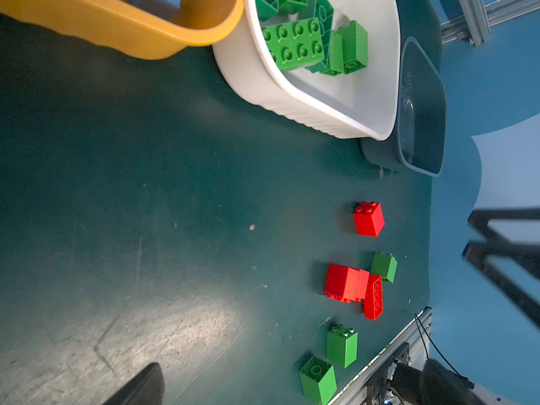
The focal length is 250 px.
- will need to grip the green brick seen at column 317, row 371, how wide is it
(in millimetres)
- Approximately 54 mm.
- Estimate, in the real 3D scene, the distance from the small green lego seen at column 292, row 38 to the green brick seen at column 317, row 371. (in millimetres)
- Approximately 347 mm.
